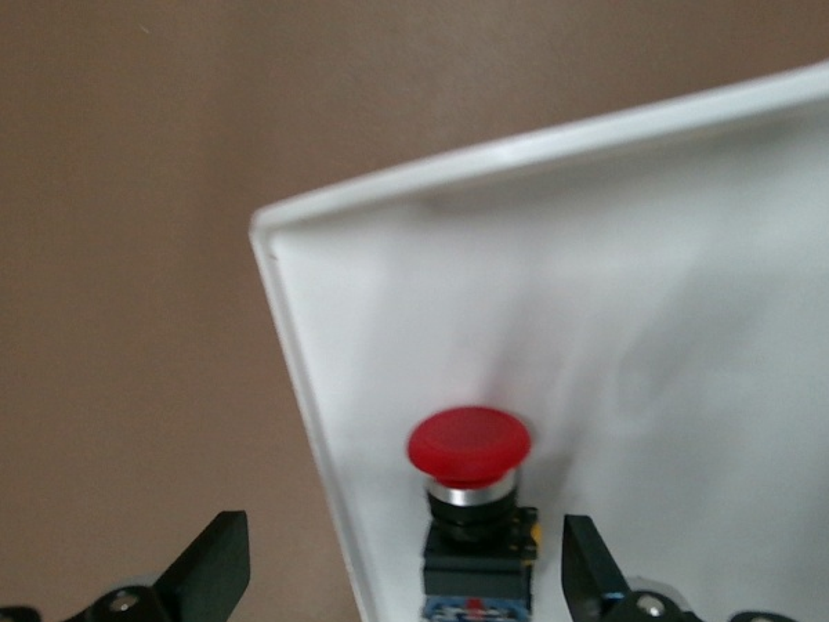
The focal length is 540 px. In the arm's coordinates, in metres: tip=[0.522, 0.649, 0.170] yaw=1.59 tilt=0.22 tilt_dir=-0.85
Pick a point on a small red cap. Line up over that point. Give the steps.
Small red cap: at (464, 448)
Spot straight below the gripper: (423, 493)
Gap right in the image ≈ 0.014 m
Gap up in the image ≈ 0.019 m
Image right, in the arm's axes = (cos(yaw), sin(yaw)) = (cos(1.59), sin(1.59)) = (-0.019, 1.000)
Image up, in the arm's axes = (-sin(yaw), cos(yaw)) = (-1.000, -0.019)
Move = gap right × image right + gap up × image up = 0.014 × (-0.019, 1.000) + 0.019 × (-1.000, -0.019) = (-0.019, 0.014) m
New position = tip + move = (0.522, 0.649) + (-0.019, 0.014) = (0.503, 0.663) m
Distance to move = √((-0.019)² + 0.014²) = 0.024 m
Already lined up (within 0.02 m)? 0.024 ≥ 0.02, so no
